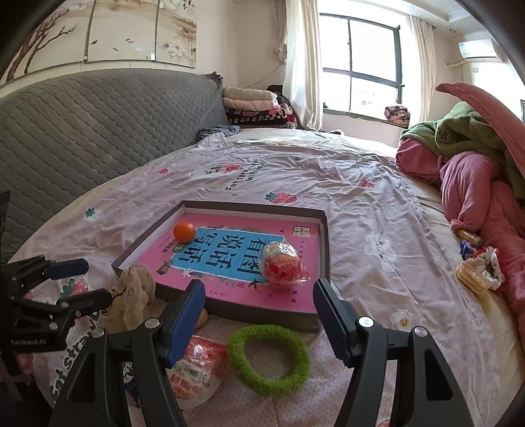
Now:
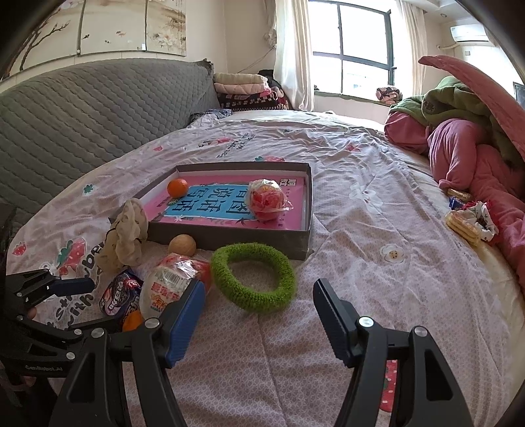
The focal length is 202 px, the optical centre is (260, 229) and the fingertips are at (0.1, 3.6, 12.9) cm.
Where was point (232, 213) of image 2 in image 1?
[244, 273]
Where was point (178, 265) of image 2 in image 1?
[195, 359]
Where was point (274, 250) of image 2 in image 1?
[290, 334]
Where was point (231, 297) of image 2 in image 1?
[249, 387]
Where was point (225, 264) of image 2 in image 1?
[242, 355]
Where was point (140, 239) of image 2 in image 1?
[148, 303]
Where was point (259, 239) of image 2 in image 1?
[274, 317]
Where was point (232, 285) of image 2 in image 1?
[251, 379]
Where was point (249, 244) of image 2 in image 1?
[265, 327]
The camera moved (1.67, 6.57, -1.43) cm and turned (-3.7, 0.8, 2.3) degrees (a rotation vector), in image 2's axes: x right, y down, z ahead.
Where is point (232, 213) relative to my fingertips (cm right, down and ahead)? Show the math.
Same point in image 1: (244, 273)
Lens distortion: small
Without the rotation = (244, 273) rotated by (3.7, -0.8, -2.3) degrees = (243, 260)
Parallax in y = 260 − 213 = 47 px
Pixels from centre = 260 − 229 = 31 px
Depth = (focal length × move down − pixels from centre × move ahead) ÷ parallax = (202 × 6.57 − 31 × (-1.43)) ÷ 47 = (1327.14 − (-44.33)) ÷ 47 = 1371.47 ÷ 47 = 29.2 cm
Right of the camera = (x − centre x) × depth ÷ focal length = (232 − 260) × 29.2 ÷ 202 = -4.0 cm
Down from the camera = (y − centre y) × depth ÷ focal length = (213 − 229) × 29.2 ÷ 202 = -2.3 cm
From the fingertips = (right, down, depth) − fingertips = (-4.0, -2.3, 29.2) − (0.1, 3.6, 12.9) = (-4.1, -5.9, 16.3) cm
Between the fingers? no
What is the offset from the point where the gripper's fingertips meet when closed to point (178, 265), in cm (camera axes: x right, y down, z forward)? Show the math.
Same point in image 1: (195, 359)
Lens distortion: too large to triangulate
Estimated depth ≈ 14.8 cm
Right of the camera ≈ -6.5 cm
Down from the camera ≈ 2.8 cm
From the fingertips = (right, down, depth) − fingertips = (-6.5, 2.8, 14.8) − (0.1, 3.6, 12.9) = (-6.6, -0.8, 1.9) cm
Between the fingers? no
